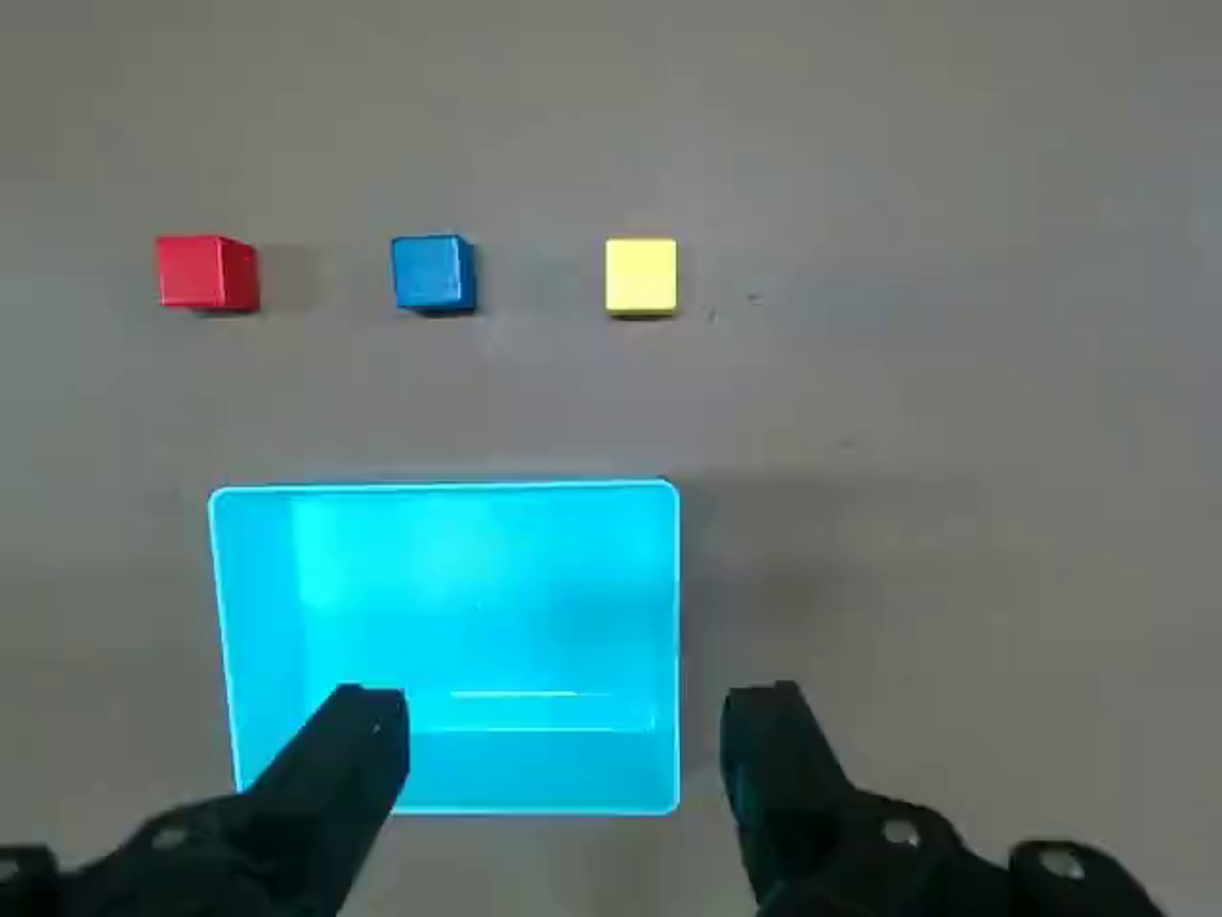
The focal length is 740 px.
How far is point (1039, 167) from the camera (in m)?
0.547
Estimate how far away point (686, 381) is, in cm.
57.7
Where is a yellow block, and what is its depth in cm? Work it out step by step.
Location: (642, 277)
Edges: (642, 237), (642, 318)
Apparent size = 318 - 237 = 81 px
Physical size ≈ 5.6 cm
Depth = focal length · physical size / apparent size = 740 · 5.6 / 81 = 51.2 cm
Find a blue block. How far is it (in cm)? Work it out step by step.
Location: (434, 270)
Edges: (392, 274), (476, 274)
Apparent size = 476 - 392 = 84 px
Physical size ≈ 6.0 cm
Depth = focal length · physical size / apparent size = 740 · 6.0 / 84 = 52.9 cm
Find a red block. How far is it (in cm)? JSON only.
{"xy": [205, 270], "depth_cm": 52.8}
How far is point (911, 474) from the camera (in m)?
0.583
